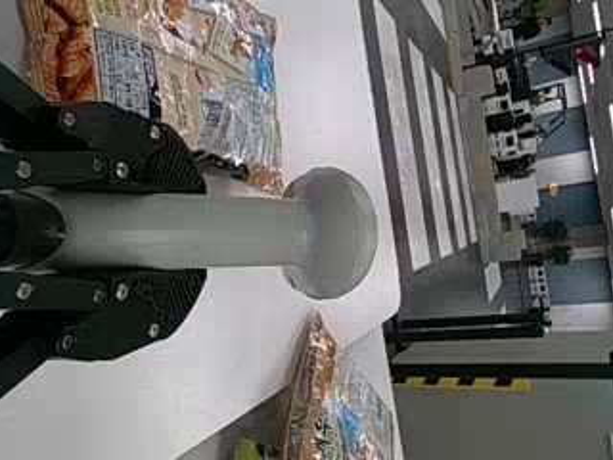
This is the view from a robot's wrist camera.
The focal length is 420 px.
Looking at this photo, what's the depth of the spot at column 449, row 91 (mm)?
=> 5773 mm
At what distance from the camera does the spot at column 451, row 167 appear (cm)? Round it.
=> 509 cm
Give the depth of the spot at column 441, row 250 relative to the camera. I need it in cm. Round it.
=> 413 cm
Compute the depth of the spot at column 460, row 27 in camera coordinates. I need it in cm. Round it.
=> 657 cm
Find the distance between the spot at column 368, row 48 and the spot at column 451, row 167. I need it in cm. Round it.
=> 250 cm
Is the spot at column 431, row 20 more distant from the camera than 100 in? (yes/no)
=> yes
